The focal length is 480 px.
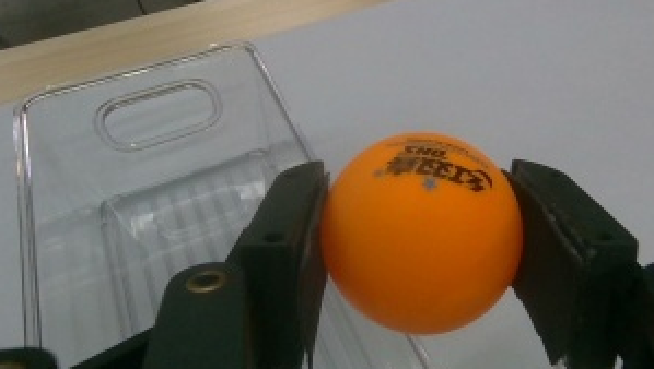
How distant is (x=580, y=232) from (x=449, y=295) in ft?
0.078

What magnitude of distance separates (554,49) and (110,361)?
1.147 feet

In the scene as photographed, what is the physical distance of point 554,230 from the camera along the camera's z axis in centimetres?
6.8

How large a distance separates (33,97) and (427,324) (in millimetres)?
195

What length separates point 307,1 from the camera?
0.416 meters

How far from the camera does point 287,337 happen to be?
7.3 cm

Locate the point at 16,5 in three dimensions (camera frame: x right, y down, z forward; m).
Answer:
(-1.000, -0.582, 1.613)

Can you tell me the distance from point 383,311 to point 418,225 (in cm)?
1.8

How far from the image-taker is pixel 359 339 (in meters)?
0.212

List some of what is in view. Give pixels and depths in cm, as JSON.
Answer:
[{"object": "held orange ball", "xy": [423, 232], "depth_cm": 7.3}]

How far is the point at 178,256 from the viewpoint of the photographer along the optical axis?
0.795 ft

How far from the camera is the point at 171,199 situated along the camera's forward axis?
26.3 cm

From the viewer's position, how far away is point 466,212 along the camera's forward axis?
7.3 centimetres

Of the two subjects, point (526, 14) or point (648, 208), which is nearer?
point (648, 208)

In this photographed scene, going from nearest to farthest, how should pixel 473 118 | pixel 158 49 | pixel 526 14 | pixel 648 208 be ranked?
pixel 648 208, pixel 473 118, pixel 526 14, pixel 158 49

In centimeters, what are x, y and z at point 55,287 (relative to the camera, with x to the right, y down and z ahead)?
(-12.7, 4.8, 23.7)

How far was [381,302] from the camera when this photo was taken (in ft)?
0.265

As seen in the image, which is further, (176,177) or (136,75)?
(176,177)
